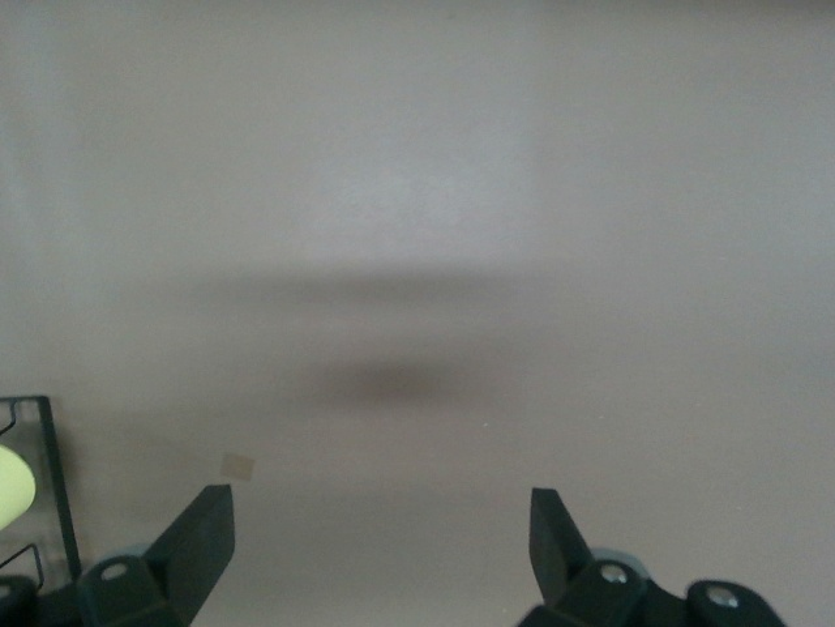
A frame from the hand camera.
How far away from the viewer does the yellow cup sit (centimeters)? Roughly is fine.
39 cm.

How far to the left or right of where the gripper is pointing is the yellow cup (centimeters)? Roughly is fine.
Left 30 cm.

